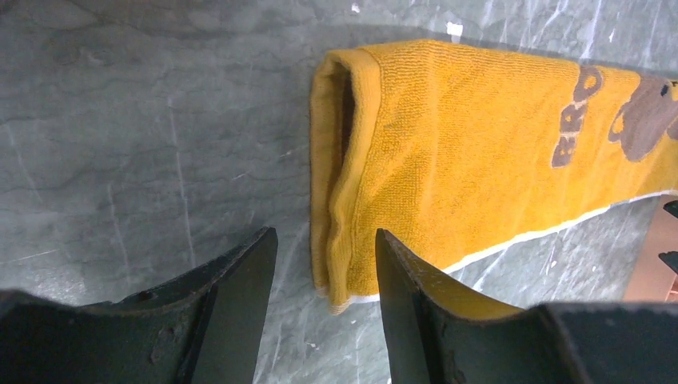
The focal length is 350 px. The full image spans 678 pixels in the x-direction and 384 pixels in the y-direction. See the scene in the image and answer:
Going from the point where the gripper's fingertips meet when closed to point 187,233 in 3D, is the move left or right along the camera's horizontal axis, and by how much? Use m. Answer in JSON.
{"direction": "left", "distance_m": 0.052}

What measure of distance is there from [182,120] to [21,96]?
0.042 meters

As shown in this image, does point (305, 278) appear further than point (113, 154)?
Yes

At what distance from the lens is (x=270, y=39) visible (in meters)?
0.129

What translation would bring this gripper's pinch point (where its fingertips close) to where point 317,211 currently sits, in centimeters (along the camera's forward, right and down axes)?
(1.1, -0.4, -0.9)

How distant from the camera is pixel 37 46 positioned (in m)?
0.096

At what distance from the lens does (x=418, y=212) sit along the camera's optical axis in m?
0.173

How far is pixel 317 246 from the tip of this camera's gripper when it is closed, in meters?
0.019

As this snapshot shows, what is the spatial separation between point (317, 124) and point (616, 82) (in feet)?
0.830

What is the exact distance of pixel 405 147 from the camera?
0.153 meters

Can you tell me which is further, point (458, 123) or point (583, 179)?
point (583, 179)

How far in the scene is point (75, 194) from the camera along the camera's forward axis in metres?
0.110

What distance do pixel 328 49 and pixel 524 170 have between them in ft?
0.547

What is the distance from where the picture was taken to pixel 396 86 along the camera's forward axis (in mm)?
135

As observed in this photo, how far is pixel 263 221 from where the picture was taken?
0.490 feet

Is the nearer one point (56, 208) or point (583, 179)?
point (56, 208)

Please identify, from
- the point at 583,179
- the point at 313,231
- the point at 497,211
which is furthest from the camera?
the point at 583,179

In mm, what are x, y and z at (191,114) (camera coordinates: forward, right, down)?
(122, -52, -28)

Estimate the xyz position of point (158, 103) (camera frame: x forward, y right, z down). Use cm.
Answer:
(11.5, -6.0, -3.0)

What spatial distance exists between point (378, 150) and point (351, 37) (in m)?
0.050

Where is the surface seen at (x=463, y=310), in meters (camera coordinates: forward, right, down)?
(0.067, 0.024, 0.023)

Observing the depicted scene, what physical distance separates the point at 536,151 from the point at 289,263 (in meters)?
0.186

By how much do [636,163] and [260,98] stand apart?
395 mm

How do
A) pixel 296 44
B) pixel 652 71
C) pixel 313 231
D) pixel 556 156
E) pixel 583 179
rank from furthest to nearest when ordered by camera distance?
1. pixel 652 71
2. pixel 583 179
3. pixel 556 156
4. pixel 313 231
5. pixel 296 44

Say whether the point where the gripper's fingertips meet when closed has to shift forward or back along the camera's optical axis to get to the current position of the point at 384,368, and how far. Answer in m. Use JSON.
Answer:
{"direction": "forward", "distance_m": 0.080}

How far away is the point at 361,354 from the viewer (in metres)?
0.212

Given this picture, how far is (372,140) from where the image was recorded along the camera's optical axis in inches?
5.39
